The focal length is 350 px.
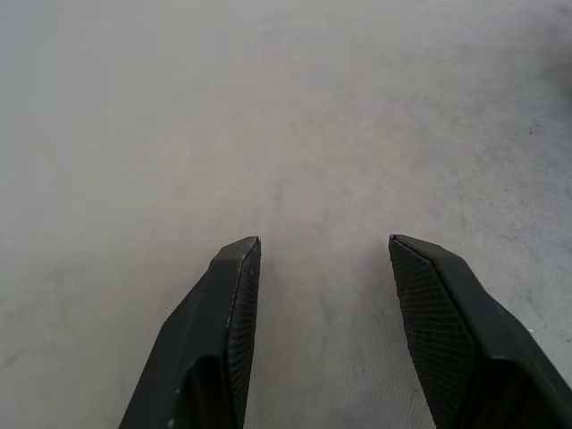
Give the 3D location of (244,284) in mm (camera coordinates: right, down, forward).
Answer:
(-10, 17, 87)

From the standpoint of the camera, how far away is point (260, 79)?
0.477ft

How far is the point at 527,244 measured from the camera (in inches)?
3.76

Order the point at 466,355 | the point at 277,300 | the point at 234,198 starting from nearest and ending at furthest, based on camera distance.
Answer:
the point at 466,355
the point at 277,300
the point at 234,198

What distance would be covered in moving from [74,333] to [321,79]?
12.2 centimetres

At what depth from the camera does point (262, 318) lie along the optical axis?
0.269 ft

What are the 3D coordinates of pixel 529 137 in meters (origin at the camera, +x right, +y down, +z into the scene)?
(0.085, -0.027, 0.121)

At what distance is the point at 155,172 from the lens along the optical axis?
0.389 ft

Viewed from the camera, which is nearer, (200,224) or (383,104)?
(200,224)

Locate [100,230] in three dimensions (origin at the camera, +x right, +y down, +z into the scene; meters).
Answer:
(-0.056, 0.004, 0.106)

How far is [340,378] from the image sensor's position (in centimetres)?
7.6

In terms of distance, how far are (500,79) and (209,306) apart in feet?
0.469

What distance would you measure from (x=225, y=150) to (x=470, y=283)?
8.7cm

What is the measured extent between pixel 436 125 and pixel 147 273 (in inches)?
4.24

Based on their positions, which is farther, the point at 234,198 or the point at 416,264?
the point at 234,198

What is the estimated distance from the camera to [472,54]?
0.492ft

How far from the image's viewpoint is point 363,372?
7.6cm

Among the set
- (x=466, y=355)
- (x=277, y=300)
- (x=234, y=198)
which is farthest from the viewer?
(x=234, y=198)

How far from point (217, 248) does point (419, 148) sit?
76mm

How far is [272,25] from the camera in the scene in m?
0.170

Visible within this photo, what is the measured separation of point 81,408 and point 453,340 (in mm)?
78

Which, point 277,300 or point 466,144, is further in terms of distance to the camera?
point 466,144

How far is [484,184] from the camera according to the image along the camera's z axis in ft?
0.360
